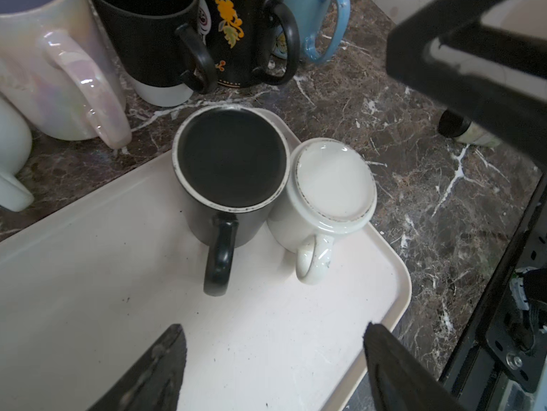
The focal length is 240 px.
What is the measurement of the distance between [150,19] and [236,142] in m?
0.12

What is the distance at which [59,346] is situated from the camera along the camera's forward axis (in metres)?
0.18

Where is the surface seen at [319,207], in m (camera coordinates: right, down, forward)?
(0.034, 0.002, 0.180)

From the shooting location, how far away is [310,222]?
7.04 inches

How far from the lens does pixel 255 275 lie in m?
0.23

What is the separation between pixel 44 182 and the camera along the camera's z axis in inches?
8.62

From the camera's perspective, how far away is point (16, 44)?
0.486 feet

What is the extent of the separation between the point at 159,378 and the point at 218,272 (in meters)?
0.08

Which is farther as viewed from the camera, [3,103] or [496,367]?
[496,367]

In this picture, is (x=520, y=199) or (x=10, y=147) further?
(x=520, y=199)

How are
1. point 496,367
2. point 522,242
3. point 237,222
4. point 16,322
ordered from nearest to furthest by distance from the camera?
point 237,222
point 16,322
point 496,367
point 522,242

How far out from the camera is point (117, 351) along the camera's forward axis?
7.36 inches

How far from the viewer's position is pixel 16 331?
0.581 feet

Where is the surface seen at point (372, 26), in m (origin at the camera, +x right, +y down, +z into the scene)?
(0.182, -0.307, 0.434)

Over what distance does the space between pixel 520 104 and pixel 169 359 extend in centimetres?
12.6

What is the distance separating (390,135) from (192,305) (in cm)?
33.0

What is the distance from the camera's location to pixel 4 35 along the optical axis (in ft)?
0.47

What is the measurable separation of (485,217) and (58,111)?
506 millimetres

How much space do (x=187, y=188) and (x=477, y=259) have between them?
0.36 metres

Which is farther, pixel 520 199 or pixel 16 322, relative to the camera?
pixel 520 199

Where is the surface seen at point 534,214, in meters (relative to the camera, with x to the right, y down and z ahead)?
(0.403, 0.013, 0.363)

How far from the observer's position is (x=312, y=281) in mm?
193

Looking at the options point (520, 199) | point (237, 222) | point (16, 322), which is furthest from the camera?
point (520, 199)
